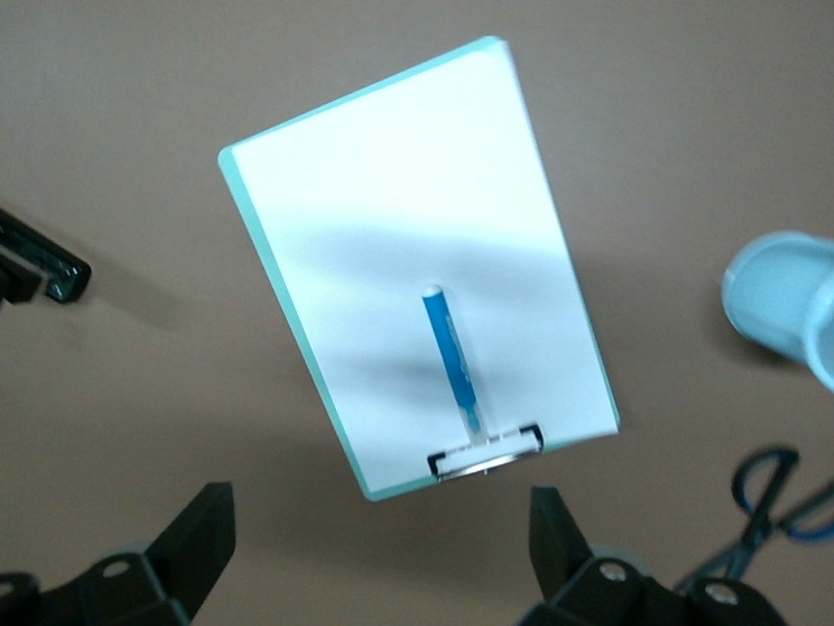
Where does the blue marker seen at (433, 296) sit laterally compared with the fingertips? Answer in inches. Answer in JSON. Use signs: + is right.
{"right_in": 0.9}

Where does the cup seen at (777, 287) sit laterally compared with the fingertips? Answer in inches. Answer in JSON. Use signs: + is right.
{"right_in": 9.3}

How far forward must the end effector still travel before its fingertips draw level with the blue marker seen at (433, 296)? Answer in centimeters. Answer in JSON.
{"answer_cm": 22.3}

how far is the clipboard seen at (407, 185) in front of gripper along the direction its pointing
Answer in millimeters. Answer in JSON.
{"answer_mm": 222}

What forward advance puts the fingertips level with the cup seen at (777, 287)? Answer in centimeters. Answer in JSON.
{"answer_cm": 15.6}

